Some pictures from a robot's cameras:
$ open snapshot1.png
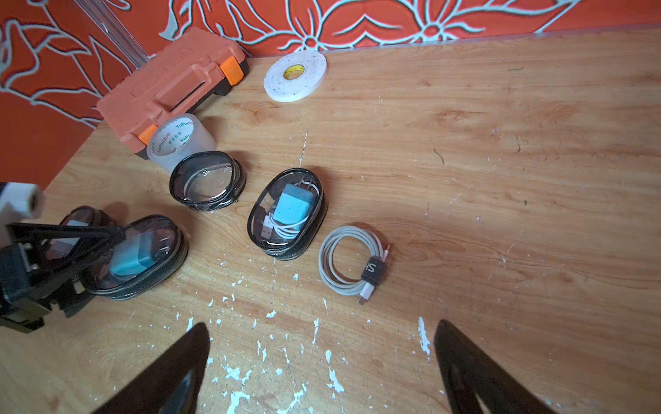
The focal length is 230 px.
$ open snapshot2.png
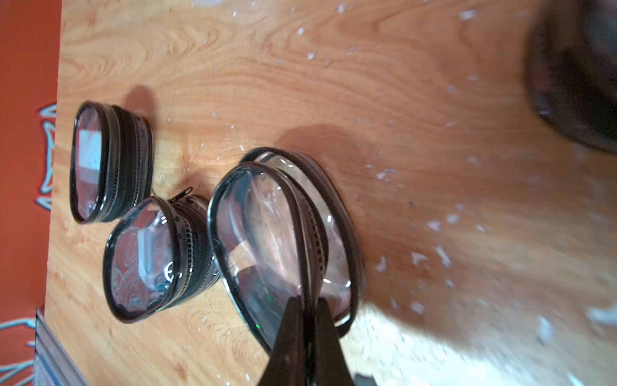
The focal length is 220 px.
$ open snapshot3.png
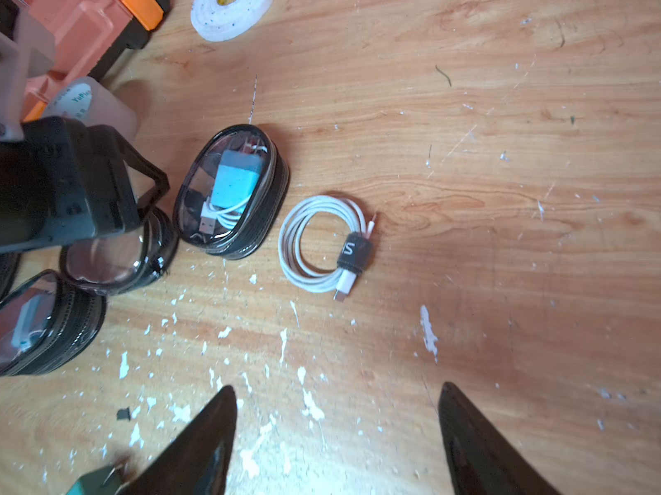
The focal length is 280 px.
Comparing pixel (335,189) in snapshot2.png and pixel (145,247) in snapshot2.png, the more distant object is pixel (145,247) in snapshot2.png.
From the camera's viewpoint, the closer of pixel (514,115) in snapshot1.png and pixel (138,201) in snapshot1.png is pixel (514,115) in snapshot1.png.
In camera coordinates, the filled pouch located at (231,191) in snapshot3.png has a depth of 229 millimeters.
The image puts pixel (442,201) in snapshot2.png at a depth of 99 millimeters.
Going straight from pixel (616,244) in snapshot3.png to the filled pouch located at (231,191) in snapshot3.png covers 264 millimeters.
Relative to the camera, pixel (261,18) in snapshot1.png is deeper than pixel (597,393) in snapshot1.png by 308 millimeters.
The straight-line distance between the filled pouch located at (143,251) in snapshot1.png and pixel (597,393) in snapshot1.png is 453 millimeters.
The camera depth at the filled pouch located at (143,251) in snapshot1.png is 290 millimeters.
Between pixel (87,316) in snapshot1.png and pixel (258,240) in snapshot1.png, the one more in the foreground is pixel (258,240) in snapshot1.png.
